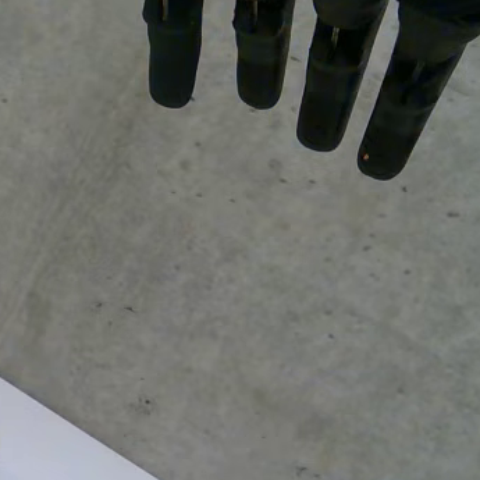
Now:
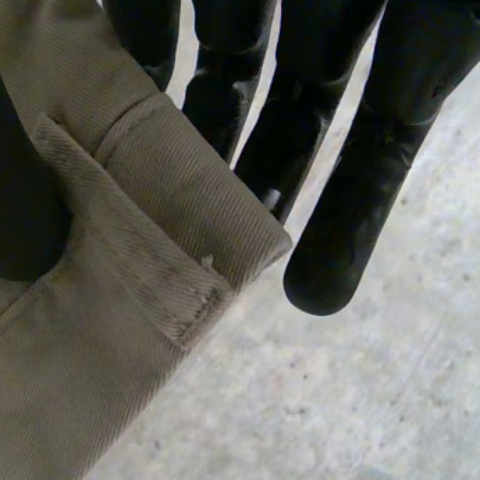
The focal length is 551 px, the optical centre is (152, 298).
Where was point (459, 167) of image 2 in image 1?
out of view
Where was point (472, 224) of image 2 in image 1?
out of view
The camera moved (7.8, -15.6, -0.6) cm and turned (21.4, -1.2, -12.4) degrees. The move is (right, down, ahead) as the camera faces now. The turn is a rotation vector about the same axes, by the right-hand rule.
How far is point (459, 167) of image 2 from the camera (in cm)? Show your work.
Match in image 1: out of view, so can't triangulate
Depth ≈ 71.6 cm
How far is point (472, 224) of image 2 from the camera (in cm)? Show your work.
Match in image 1: out of view, so can't triangulate
Depth ≈ 69.0 cm
